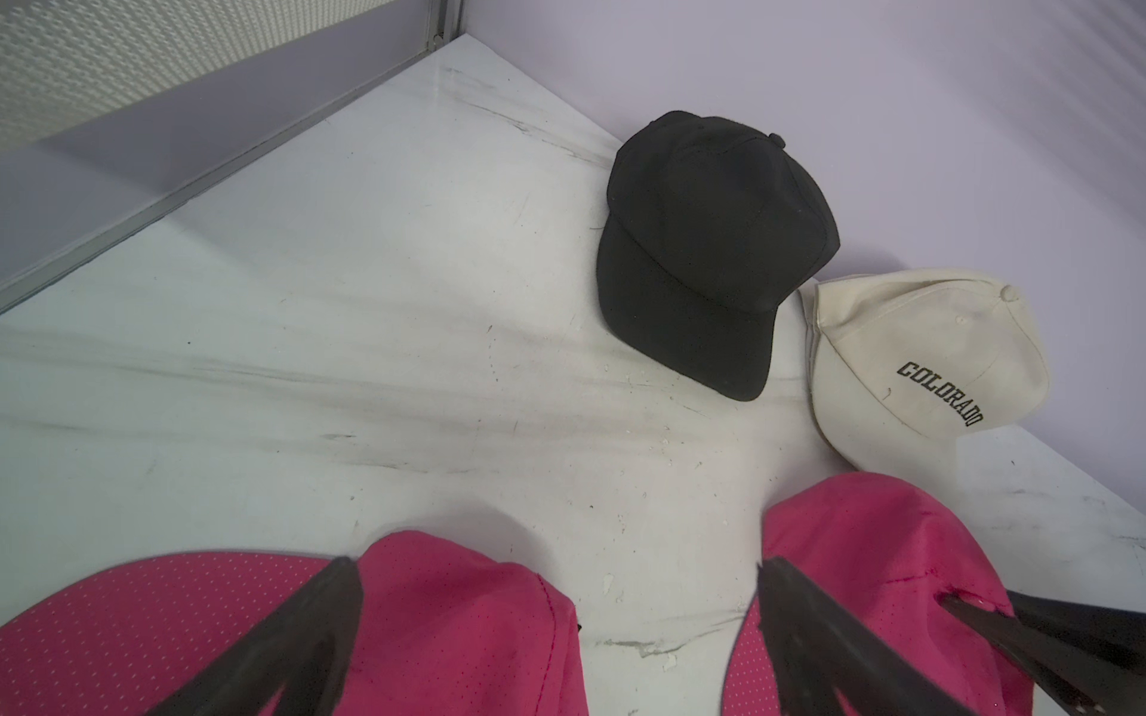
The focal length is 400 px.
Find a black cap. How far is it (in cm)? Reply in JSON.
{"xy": [722, 232], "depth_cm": 31.6}
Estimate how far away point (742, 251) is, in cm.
31.9
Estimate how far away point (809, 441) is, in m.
0.372
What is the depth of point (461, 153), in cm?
37.7
